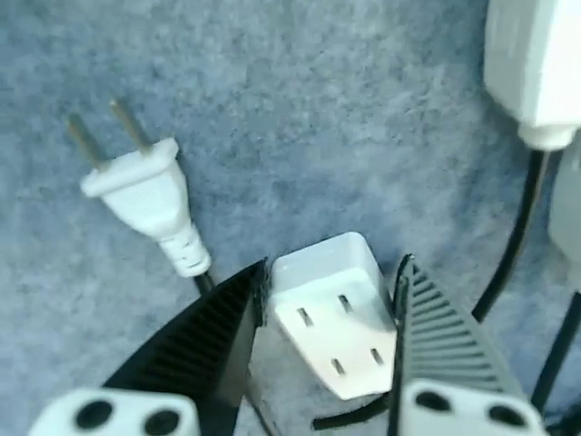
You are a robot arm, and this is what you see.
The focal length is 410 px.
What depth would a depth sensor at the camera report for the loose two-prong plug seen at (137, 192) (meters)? 0.109 m.
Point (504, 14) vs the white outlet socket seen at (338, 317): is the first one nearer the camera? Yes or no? Yes.
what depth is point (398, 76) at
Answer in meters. 0.098 m.
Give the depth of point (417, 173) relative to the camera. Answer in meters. 0.112 m.
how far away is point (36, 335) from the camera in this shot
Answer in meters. 0.151 m.
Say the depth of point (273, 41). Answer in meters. 0.094 m.
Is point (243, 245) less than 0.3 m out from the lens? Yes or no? Yes.
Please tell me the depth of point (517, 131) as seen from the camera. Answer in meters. 0.105 m.
